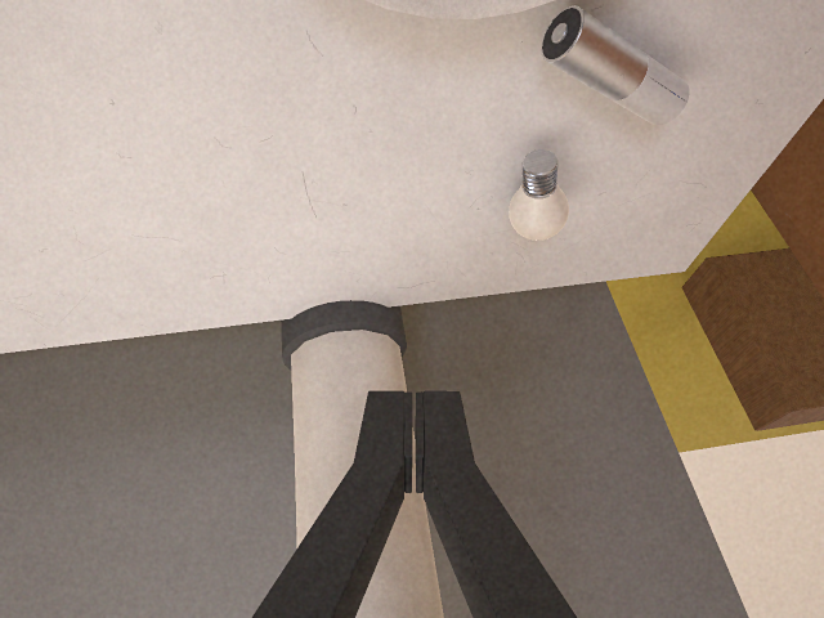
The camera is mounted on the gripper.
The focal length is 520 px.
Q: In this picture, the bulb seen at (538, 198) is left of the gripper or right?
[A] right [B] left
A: A
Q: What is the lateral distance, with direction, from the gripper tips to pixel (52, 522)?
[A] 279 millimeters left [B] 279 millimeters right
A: A
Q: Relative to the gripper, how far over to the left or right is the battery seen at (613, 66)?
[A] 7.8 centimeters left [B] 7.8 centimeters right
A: B
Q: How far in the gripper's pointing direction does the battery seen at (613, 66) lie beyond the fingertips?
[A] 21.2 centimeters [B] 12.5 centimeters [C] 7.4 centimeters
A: B
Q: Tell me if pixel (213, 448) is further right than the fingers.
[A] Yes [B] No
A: B
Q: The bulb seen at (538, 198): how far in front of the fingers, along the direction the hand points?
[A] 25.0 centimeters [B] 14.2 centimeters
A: B
